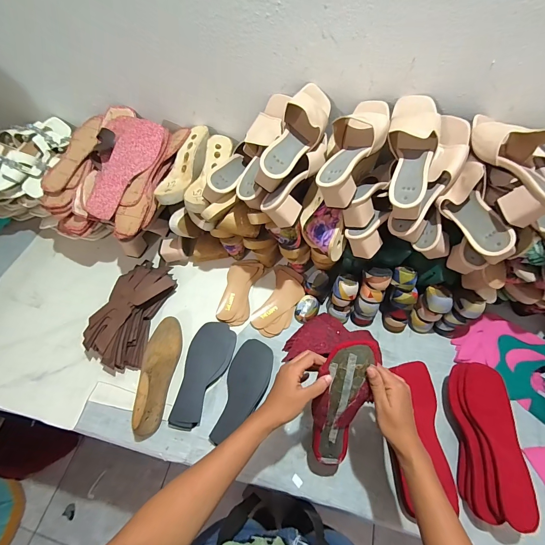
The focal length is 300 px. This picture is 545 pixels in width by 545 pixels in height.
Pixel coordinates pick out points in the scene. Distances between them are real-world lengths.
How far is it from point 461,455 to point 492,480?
6.8 cm

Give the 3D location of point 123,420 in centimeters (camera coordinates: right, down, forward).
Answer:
(-30.1, 29.9, 60.6)

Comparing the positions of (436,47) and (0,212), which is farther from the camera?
(0,212)

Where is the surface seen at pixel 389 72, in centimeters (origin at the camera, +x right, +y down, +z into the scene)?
(21.3, -36.4, 54.6)

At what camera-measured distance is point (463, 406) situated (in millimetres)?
555

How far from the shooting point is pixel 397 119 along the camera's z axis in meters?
0.560

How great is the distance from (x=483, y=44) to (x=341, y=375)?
56.6 centimetres

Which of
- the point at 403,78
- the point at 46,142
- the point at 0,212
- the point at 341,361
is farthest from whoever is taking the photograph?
the point at 0,212

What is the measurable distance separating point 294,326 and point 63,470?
3.911ft

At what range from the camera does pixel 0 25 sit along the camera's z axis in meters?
0.663

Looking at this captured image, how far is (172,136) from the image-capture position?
74.6 centimetres

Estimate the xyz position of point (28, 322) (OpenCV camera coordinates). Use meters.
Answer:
(-0.594, 0.121, 0.731)

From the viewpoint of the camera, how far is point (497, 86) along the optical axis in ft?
1.701

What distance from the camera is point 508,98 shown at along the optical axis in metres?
0.534

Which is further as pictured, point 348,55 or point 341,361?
point 348,55

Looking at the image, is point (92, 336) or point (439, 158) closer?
point (439, 158)

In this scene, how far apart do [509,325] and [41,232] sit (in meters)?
1.218

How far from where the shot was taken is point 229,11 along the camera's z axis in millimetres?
525

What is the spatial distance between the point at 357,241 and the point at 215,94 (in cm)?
46.0

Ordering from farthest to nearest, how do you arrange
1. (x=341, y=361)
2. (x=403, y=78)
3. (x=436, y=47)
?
1. (x=403, y=78)
2. (x=436, y=47)
3. (x=341, y=361)

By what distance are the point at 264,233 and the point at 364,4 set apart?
432 millimetres

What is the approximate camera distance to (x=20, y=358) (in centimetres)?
67.7

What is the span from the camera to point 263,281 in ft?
2.551
